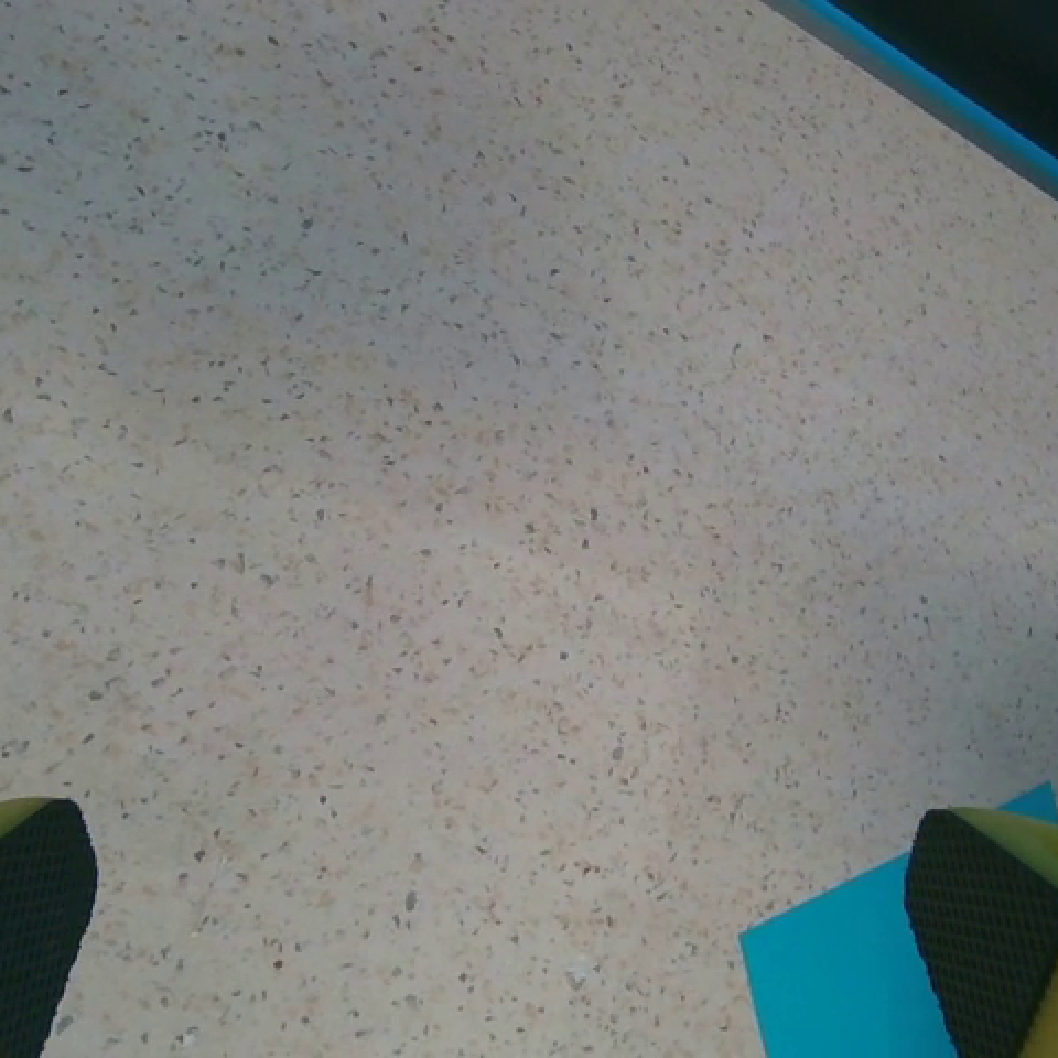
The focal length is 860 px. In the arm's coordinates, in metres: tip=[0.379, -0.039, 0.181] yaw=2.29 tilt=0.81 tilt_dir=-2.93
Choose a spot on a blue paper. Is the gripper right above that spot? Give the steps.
Blue paper: at (836, 975)
Going straight down, the gripper lands at: (230, 759)
Error right in the picture ≈ 0.225 m
Error up in the picture ≈ -0.083 m
Picture right, in the arm's axes = (cos(yaw), sin(yaw)) = (cos(2.29), sin(2.29)) = (-0.659, 0.752)
Picture up, in the arm's axes = (-sin(yaw), cos(yaw)) = (-0.752, -0.659)
Move = error right * picture right + error up * picture up = 0.225 * (-0.659, 0.752) + (-0.083) * (-0.752, -0.659) = (-0.086, 0.224) m
New position = tip + move = (0.379, -0.039) + (-0.086, 0.224) = (0.293, 0.185) m
Length of the move = sqrt((-0.086)^2 + 0.224^2) = 0.240 m
Lined up (within 0.02 m)? 0.240 >= 0.02, so no
